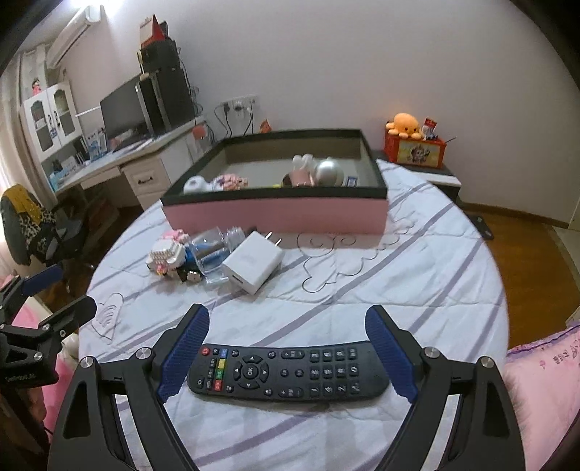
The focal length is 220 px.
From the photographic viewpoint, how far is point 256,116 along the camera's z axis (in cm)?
117.7

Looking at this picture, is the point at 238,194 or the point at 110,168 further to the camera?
the point at 110,168

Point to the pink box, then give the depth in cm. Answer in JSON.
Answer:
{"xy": [276, 214], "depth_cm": 24.6}

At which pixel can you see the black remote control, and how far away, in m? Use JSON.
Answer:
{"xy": [288, 373], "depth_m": 0.136}

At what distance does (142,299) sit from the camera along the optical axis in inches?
8.30

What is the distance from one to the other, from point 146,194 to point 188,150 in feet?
1.11

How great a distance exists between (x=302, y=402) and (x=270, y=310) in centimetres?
8.6

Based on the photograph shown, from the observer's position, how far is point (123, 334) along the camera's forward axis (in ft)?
0.58

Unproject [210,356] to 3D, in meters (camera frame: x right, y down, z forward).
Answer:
(-0.059, 0.085, 0.154)

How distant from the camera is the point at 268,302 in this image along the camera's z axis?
19.5 centimetres

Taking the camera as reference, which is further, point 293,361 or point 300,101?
point 300,101

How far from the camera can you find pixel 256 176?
1.236 ft

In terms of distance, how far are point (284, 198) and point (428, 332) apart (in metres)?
0.19

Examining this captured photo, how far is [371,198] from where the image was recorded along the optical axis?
0.21 metres

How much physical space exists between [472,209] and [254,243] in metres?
1.83

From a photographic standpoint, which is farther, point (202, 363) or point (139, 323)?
point (139, 323)

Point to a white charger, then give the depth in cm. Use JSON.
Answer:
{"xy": [254, 263], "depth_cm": 20.6}

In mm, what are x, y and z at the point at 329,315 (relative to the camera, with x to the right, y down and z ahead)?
(36, 56, 177)

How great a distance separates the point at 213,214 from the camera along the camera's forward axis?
0.26 metres

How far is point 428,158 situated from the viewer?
0.96 m

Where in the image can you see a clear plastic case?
[208, 254]
